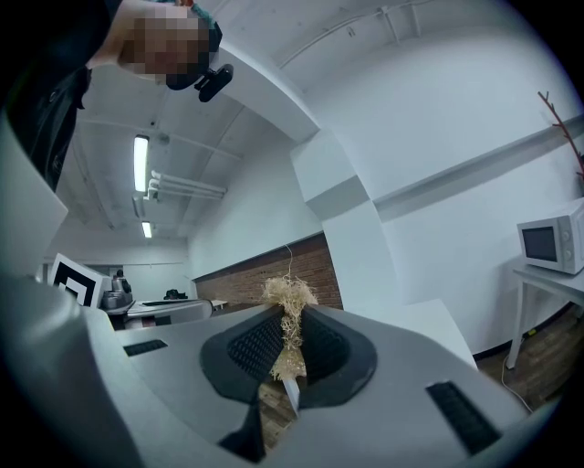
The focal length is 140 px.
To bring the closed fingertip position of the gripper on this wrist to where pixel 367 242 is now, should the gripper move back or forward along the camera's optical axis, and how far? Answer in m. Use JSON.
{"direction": "forward", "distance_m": 0.729}

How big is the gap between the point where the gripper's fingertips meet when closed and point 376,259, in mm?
876

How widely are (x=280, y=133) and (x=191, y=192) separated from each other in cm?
192.0

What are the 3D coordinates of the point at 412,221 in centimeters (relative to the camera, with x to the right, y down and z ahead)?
(84.2, -9.0, 78.9)

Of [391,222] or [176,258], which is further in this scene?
[176,258]

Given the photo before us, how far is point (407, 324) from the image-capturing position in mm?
469

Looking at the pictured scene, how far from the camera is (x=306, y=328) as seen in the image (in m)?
0.09

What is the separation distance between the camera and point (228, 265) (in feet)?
7.00

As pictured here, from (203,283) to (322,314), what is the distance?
15.024 feet

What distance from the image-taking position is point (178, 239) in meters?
4.13

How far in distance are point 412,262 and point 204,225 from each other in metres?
3.75

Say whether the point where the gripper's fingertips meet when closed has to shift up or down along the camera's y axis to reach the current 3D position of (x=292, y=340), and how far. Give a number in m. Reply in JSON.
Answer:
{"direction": "down", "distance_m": 0.032}

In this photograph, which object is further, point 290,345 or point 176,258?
point 176,258

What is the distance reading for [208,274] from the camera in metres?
3.05

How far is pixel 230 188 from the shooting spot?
222.6 cm

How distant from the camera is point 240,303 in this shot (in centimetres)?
204.3

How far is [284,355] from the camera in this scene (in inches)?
3.66

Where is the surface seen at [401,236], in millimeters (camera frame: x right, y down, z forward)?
(772, 13, 842)

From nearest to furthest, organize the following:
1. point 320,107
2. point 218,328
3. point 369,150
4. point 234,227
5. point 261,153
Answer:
1. point 218,328
2. point 369,150
3. point 320,107
4. point 261,153
5. point 234,227

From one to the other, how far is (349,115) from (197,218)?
4148mm

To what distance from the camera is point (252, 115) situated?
146.3 centimetres

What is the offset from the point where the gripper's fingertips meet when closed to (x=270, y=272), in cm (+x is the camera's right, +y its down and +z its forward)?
(-28.1, 43.2, 158.5)

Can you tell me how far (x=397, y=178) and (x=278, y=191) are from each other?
3.644ft

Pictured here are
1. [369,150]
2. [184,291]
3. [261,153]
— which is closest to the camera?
[369,150]

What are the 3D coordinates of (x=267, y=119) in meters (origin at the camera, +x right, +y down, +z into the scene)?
(-0.172, -0.774, 0.760)

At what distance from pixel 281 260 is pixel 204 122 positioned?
205.6cm

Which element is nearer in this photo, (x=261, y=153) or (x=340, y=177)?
(x=340, y=177)
